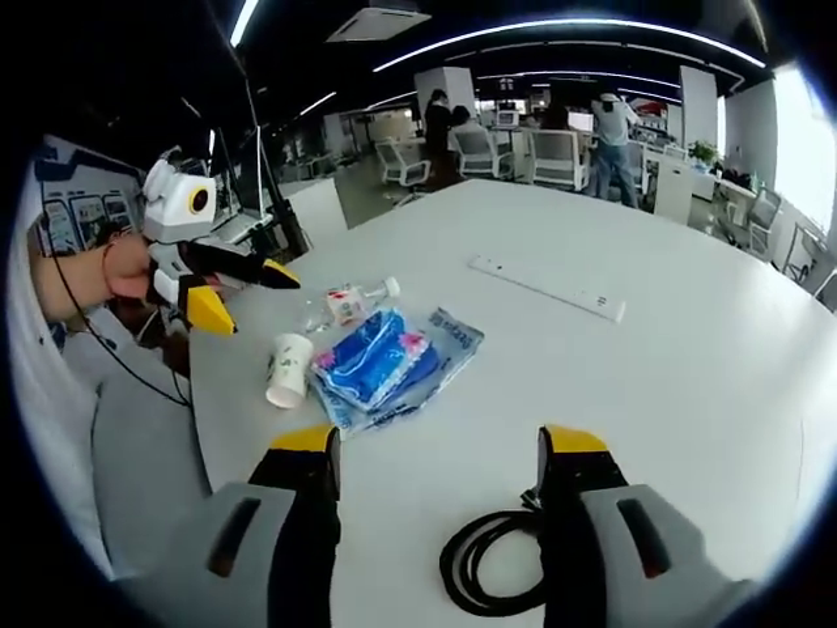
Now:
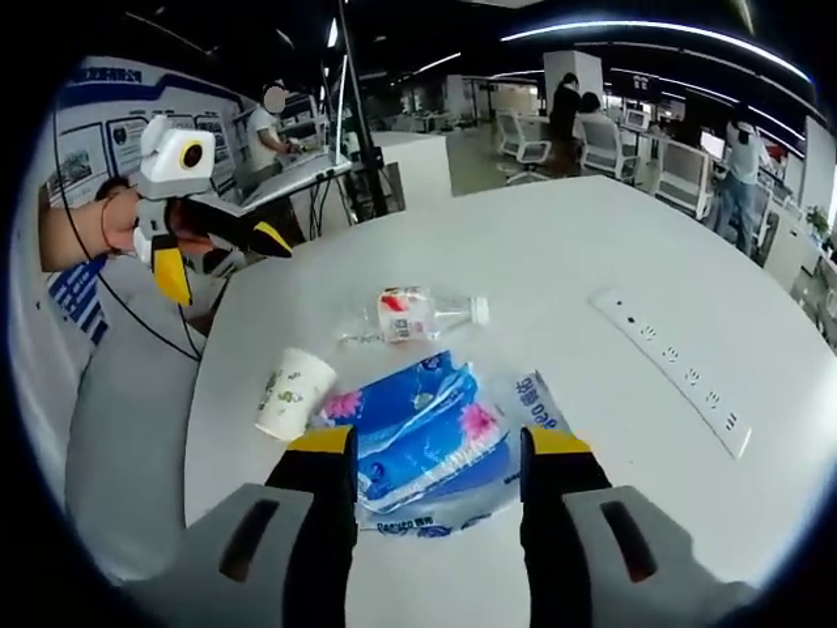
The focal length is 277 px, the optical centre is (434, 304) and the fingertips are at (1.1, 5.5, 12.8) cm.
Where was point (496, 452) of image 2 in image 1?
[428, 354]
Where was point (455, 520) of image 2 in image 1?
[420, 398]
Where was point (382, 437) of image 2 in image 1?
[356, 360]
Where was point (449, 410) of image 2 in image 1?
[390, 336]
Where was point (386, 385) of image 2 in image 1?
[348, 339]
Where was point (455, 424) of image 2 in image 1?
[397, 344]
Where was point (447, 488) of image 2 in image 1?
[406, 383]
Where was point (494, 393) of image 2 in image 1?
[416, 323]
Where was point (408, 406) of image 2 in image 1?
[365, 342]
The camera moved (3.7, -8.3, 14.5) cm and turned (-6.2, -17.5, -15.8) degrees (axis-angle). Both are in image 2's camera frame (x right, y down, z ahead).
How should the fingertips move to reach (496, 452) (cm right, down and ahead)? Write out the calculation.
Match in image 1: (428, 354)
Lens distortion: too large to triangulate
Depth by eye ≈ 19.3 cm
Right of the camera ≈ 4.9 cm
Down from the camera ≈ 11.7 cm
Offset = (right, down, depth) - fingertips = (4.9, 11.7, 19.3) - (1.1, 5.5, 12.8) = (3.8, 6.2, 6.5) cm
Would closing now pinch that exact spot? no
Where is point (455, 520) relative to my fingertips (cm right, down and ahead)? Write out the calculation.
Match in image 1: (420, 398)
Lens distortion: too large to triangulate
Depth by eye ≈ 15.9 cm
Right of the camera ≈ 1.6 cm
Down from the camera ≈ 16.0 cm
Offset = (right, down, depth) - fingertips = (1.6, 16.0, 15.9) - (1.1, 5.5, 12.8) = (0.5, 10.5, 3.1) cm
Would closing now pinch that exact spot? no
